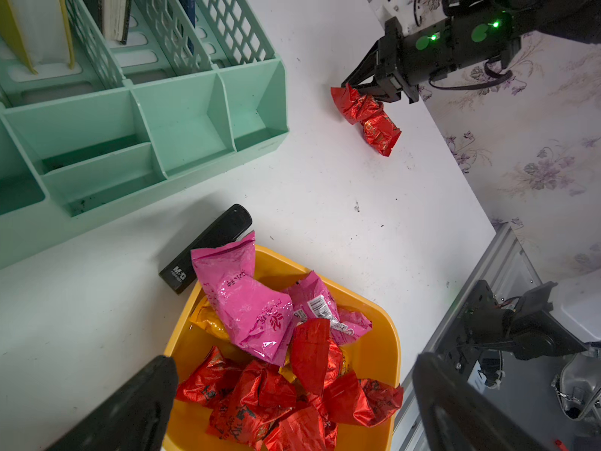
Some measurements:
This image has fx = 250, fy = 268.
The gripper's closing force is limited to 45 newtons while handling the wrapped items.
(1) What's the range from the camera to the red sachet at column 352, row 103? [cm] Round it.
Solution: 41
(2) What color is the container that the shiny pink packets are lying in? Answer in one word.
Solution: Yellow
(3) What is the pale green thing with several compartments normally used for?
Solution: It is normally used for keeping books, stationery and other small items tidy.
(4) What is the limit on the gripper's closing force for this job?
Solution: 45 newtons
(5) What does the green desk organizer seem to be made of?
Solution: It seems to be made of molded plastic.
